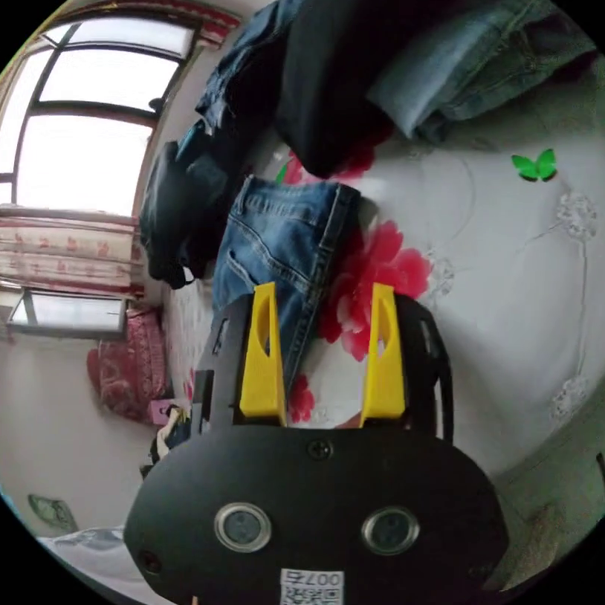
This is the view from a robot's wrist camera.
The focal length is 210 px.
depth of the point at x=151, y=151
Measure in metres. 0.99 m
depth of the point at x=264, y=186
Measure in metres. 0.25 m
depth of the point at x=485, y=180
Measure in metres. 0.09 m
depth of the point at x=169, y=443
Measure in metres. 0.85 m
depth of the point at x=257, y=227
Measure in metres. 0.25 m
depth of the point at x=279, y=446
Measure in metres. 0.05 m
